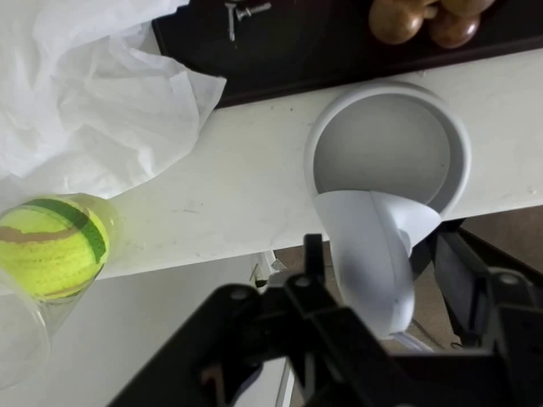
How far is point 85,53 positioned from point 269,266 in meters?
1.333

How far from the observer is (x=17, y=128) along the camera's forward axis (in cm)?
24.3

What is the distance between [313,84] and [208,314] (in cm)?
15.4

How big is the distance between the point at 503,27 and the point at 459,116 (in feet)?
0.158

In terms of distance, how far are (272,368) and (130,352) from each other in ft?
2.711

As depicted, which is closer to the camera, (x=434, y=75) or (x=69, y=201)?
(x=434, y=75)

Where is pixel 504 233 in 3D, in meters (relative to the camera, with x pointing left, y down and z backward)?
(-0.804, 0.102, -1.366)

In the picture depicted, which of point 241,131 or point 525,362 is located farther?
point 241,131

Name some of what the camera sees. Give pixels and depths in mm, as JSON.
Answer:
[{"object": "yellow-green tennis ball", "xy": [50, 249], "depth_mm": 244}, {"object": "dark tray", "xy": [293, 51], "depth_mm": 218}]

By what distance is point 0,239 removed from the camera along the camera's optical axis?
24.3cm

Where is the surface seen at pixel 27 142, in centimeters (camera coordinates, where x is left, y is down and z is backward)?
(13.9, -3.5, -25.2)

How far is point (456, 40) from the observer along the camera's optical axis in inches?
7.21

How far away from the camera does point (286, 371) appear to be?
151.3 cm

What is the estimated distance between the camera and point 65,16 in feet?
0.645

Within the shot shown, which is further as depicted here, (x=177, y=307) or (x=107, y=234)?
(x=177, y=307)

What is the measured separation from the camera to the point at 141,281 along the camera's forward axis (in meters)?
0.849

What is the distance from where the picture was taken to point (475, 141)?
228mm

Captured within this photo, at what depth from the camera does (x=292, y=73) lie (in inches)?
8.80
